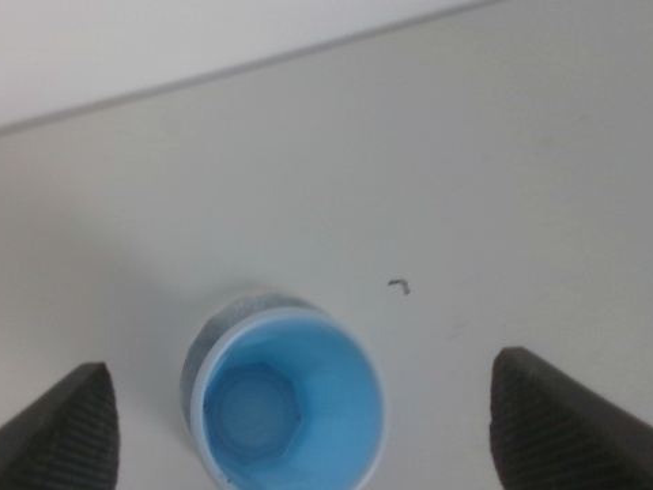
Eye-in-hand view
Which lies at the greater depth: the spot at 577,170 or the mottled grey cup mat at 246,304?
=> spot at 577,170
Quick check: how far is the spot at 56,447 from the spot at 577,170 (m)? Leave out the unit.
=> 0.379
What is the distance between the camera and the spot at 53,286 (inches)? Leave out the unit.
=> 11.4
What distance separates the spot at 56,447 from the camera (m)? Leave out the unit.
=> 0.089
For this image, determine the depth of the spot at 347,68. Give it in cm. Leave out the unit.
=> 37.2
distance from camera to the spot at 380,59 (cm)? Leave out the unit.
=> 38.1
